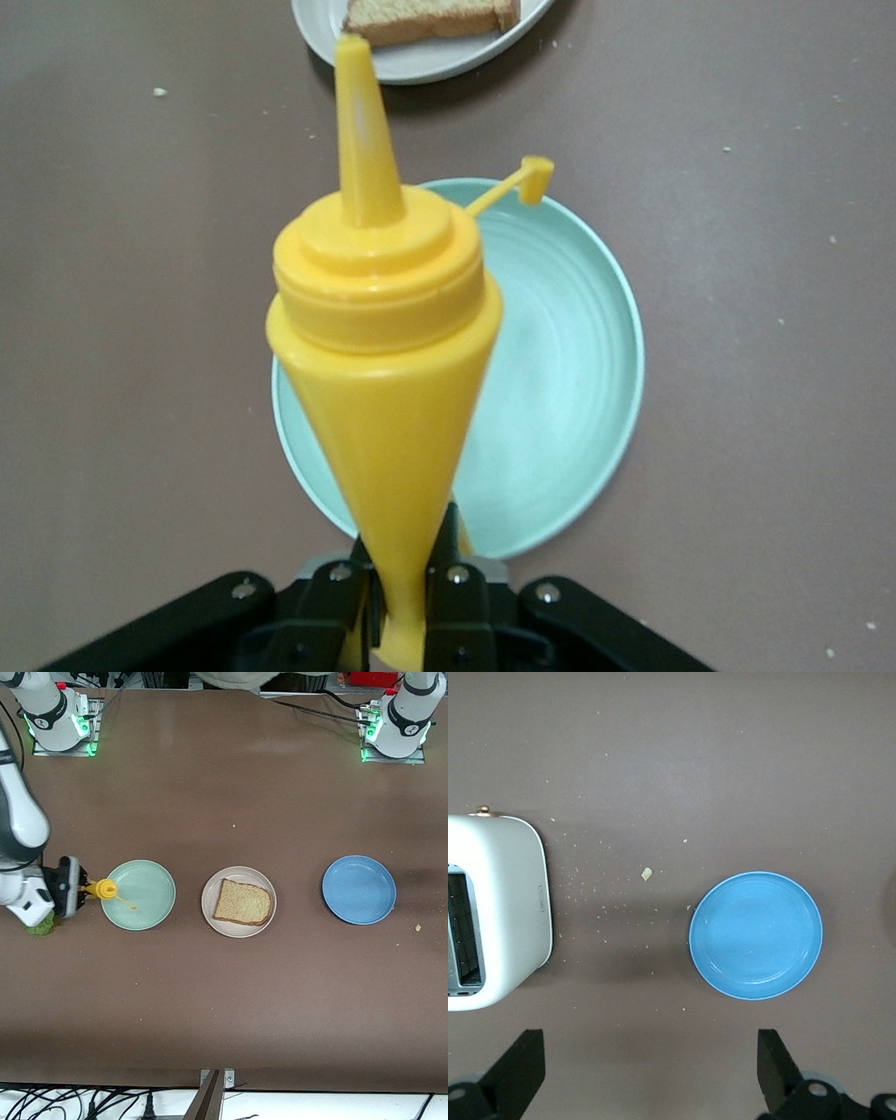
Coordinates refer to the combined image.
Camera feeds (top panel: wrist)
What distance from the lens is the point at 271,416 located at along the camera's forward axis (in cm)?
32.7

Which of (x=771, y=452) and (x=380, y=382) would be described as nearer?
(x=380, y=382)

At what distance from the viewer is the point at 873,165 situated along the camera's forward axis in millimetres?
257

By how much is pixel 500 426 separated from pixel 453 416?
0.635ft

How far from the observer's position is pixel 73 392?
378mm

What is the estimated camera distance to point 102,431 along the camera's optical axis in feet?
1.190

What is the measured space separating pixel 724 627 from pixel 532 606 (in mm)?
182

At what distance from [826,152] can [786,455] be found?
151mm

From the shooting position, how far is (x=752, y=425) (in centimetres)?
24.9

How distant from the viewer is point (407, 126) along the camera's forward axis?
0.341 meters

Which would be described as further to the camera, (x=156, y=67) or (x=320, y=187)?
(x=156, y=67)

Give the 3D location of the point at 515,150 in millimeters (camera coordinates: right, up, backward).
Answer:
(38, 109, -315)

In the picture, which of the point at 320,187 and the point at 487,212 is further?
the point at 320,187

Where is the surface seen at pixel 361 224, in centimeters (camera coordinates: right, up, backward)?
(-1.3, 1.7, -8.1)

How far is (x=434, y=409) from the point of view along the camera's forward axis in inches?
3.36

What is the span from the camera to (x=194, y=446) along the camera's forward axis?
338 mm

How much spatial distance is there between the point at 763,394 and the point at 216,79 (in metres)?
0.416
